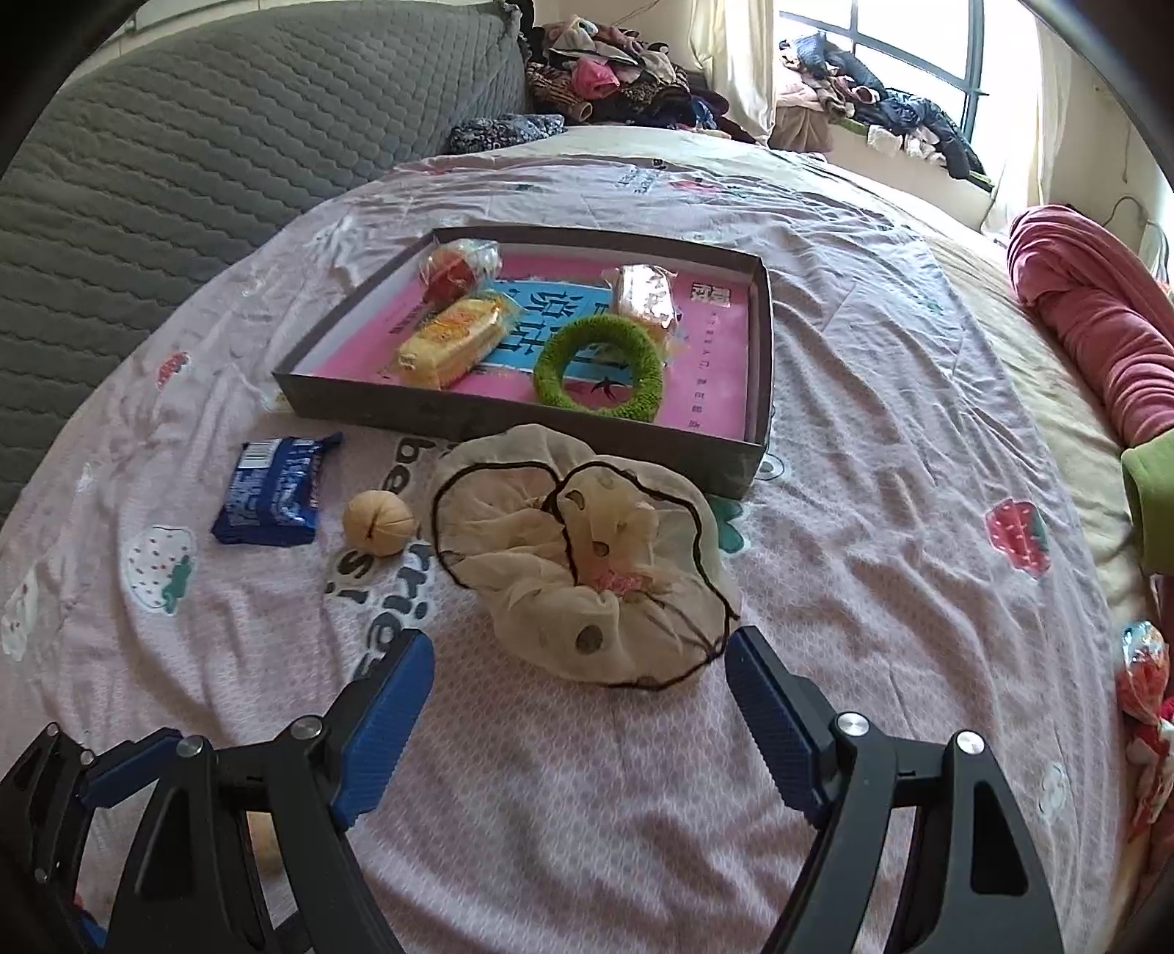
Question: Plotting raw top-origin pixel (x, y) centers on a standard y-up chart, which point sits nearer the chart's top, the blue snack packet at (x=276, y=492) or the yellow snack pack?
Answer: the blue snack packet

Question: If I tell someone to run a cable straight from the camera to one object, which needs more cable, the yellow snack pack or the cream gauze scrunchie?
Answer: the yellow snack pack

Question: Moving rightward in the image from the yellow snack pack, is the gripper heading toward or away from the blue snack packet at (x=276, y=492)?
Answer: away from

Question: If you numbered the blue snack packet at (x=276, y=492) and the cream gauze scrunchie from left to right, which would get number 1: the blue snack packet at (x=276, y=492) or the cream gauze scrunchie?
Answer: the blue snack packet

